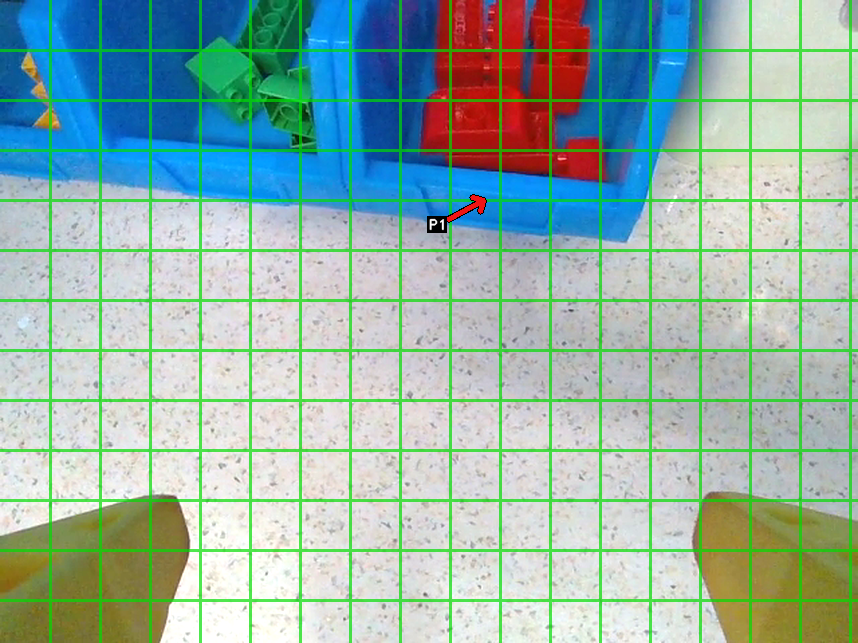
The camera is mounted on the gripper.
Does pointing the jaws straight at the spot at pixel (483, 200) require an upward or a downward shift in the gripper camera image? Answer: up
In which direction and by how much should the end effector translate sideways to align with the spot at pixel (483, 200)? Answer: 2.5 centimeters right
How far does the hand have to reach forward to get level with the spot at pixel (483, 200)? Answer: 20.5 centimeters
